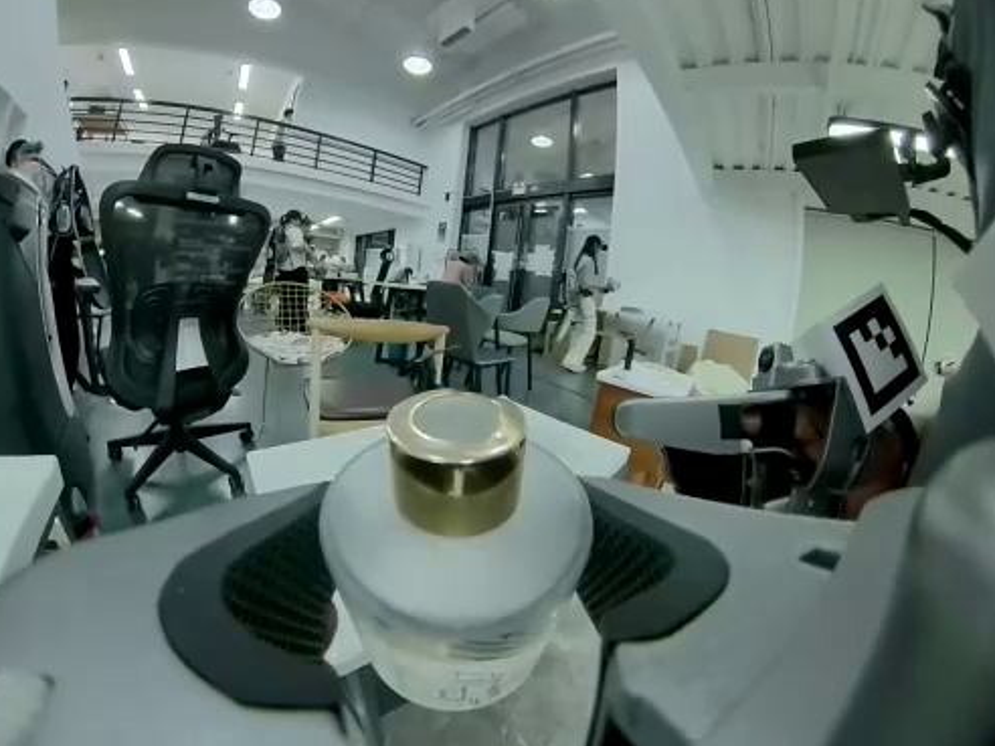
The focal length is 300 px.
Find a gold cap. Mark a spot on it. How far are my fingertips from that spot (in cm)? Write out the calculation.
Where the fingertips would meet: at (477, 476), depth ≈ 11.0 cm
Gold cap: at (456, 443), depth ≈ 5.5 cm
Ahead = object depth − fingertip depth = 5.5 − 11.0 = -5.5 cm
Right of the fingertips ≈ -0.8 cm
Down from the fingertips ≈ -3.4 cm
Distance = √(ahead² + right² + down²) = √((-5.5)² + (-0.8)² + (-3.4)²) = 6.5 cm
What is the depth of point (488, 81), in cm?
450.8
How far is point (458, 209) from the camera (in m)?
6.018
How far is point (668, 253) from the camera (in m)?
3.205
